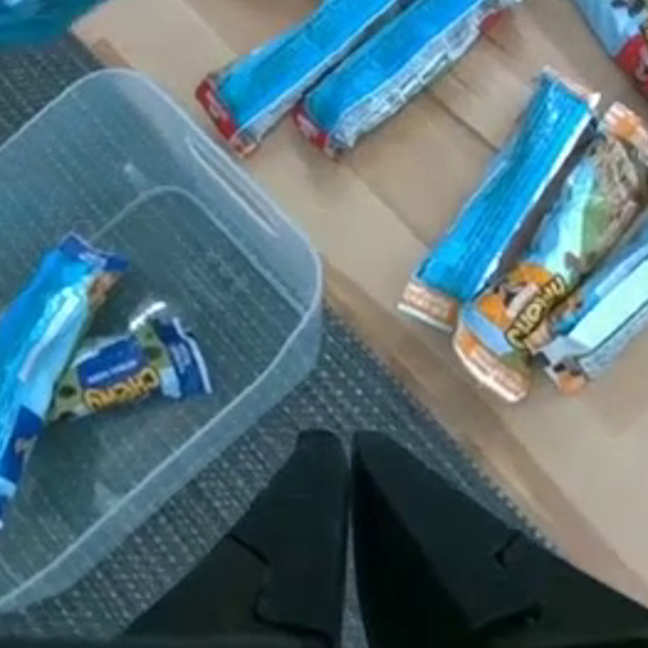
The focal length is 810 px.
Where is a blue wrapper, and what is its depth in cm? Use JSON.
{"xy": [419, 45], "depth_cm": 36.6}
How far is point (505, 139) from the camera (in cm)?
35.9
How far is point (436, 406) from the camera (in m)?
0.344
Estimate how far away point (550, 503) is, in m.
0.326
